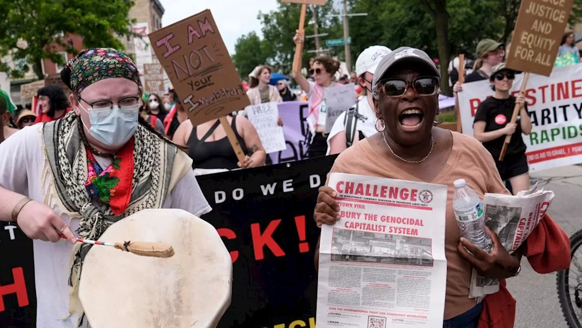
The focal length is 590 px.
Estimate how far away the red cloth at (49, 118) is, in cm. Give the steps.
Opposite edges: (36, 117), (70, 110)
True size ≈ 36.0 cm
Size in the image = √((70 - 36)² + (117 - 110)²) = 35 px
Depth = focal length · true size / size in the image = 590 · 36.0 / 35 = 606.9 cm
